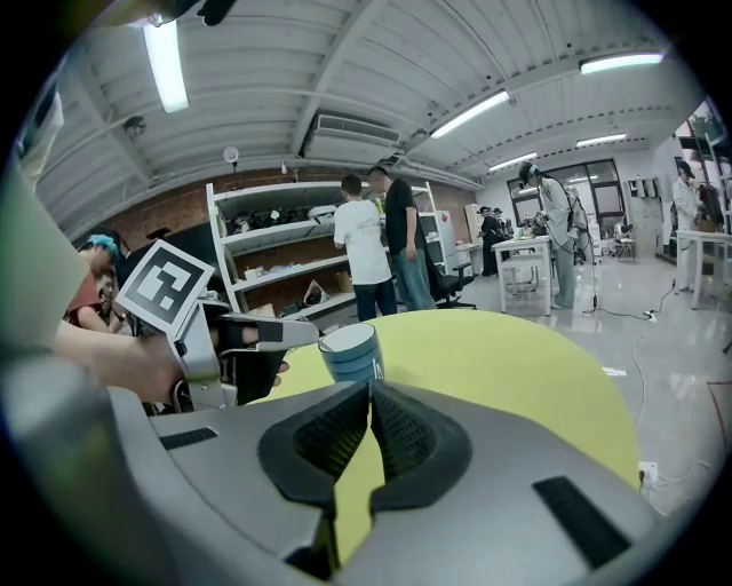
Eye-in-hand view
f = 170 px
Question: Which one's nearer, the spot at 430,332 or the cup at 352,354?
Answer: cup at 352,354

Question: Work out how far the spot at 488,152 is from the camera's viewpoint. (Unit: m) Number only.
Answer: 3.88

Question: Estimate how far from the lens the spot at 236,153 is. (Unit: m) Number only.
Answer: 1.50

